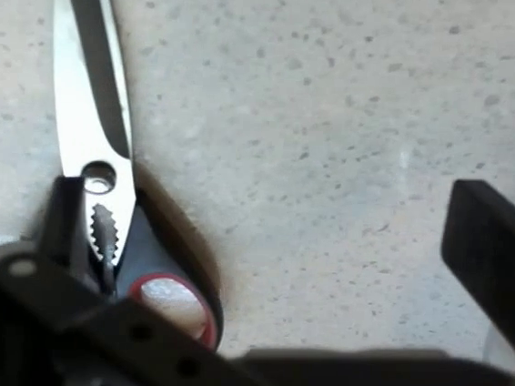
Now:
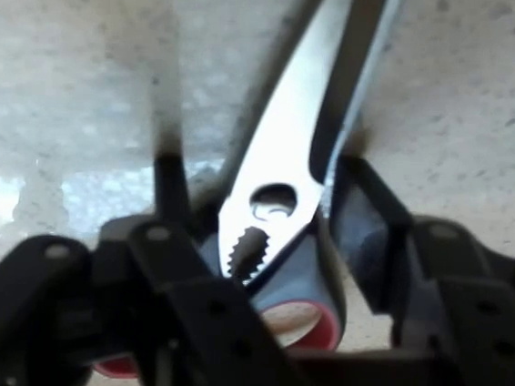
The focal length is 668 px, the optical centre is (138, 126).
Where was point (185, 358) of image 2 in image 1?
on the gripper
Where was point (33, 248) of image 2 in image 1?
on the gripper
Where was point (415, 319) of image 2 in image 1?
on the gripper
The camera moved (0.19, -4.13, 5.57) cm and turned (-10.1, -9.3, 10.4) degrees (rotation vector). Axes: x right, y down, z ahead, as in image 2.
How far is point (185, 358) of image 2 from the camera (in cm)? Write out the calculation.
Same point in image 1: it moves with the camera, so can't triangulate
Estimated depth: about 9.1 cm
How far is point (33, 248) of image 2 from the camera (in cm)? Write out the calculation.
Same point in image 1: it moves with the camera, so can't triangulate
Estimated depth: about 11.7 cm
